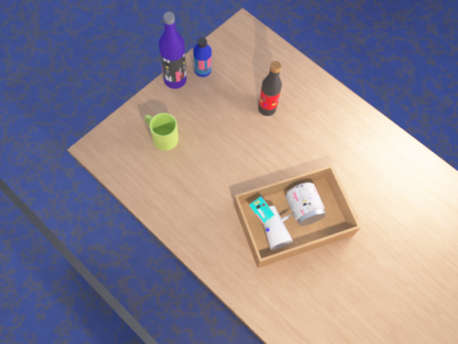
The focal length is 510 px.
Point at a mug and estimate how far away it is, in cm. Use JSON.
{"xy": [163, 127], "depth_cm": 159.8}
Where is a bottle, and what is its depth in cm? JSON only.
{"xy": [202, 58], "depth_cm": 159.7}
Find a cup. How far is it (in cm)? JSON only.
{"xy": [277, 231], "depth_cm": 141.2}
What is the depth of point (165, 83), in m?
1.662
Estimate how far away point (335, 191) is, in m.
1.509
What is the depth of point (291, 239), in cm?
142.4
